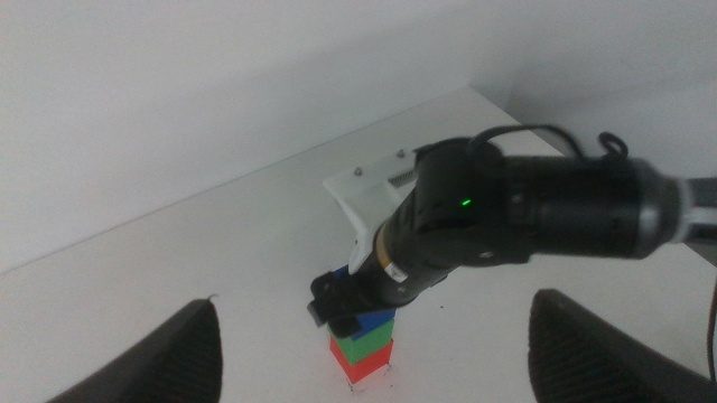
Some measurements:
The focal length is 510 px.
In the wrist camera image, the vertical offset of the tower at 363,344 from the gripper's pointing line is twenty-five centimetres down.
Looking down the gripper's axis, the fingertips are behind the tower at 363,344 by thirty-one centimetres.
